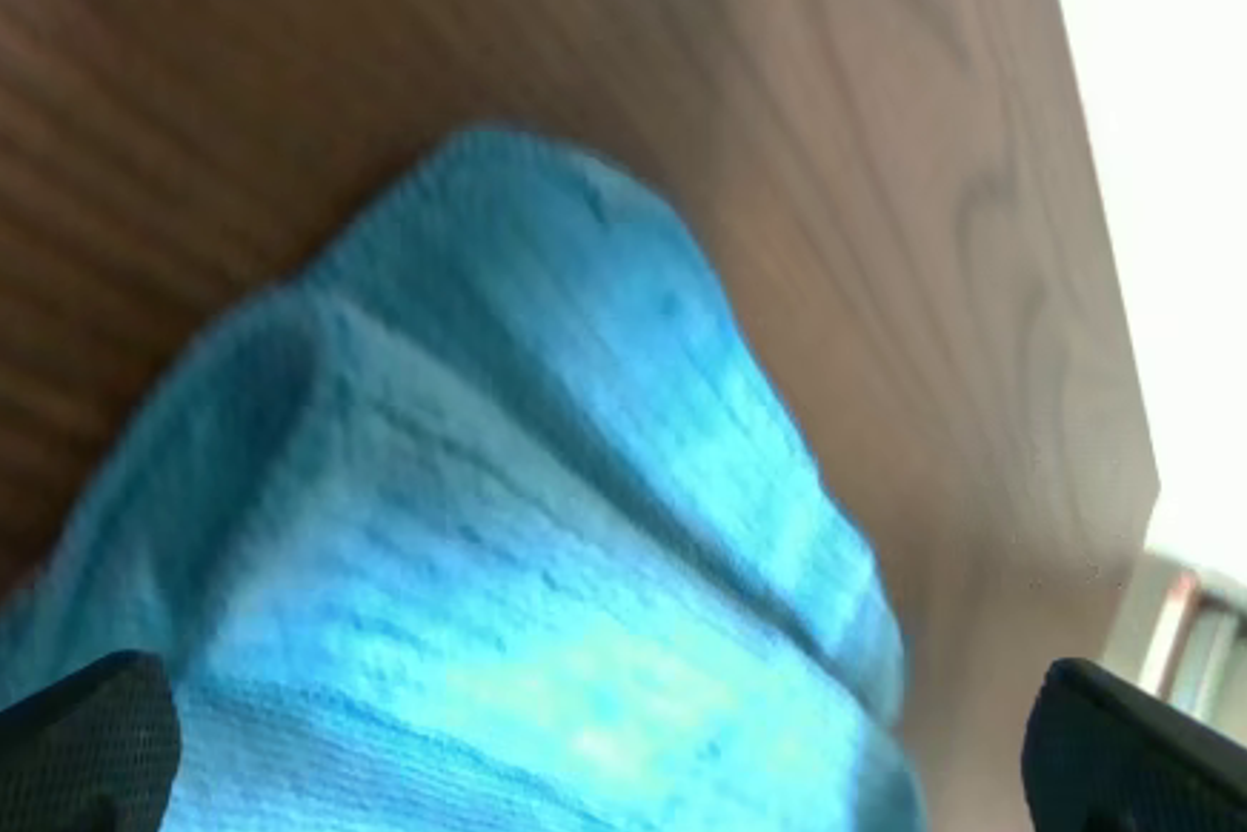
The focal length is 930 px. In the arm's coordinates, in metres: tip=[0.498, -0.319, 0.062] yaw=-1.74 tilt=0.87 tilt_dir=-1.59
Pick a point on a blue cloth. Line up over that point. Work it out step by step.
Blue cloth: pixel (479, 556)
Going straight down, the gripper lands at: (302, 537)
Error right in the picture: about 0.030 m
Error up in the picture: about -0.014 m
Picture right, in the arm's axes = (cos(yaw), sin(yaw)) = (cos(-1.74), sin(-1.74)) = (-0.168, -0.986)
Picture up, in the arm's axes = (-sin(yaw), cos(yaw)) = (0.986, -0.168)
Move = error right * picture right + error up * picture up = 0.030 * (-0.168, -0.986) + (-0.014) * (0.986, -0.168) = (-0.019, -0.027) m
New position = tip + move = (0.498, -0.319) + (-0.019, -0.027) = (0.479, -0.346) m
Distance to move = sqrt((-0.019)^2 + (-0.027)^2) = 0.033 m
Lined up before moving (within 0.02 m)? 0.033 >= 0.02, so no
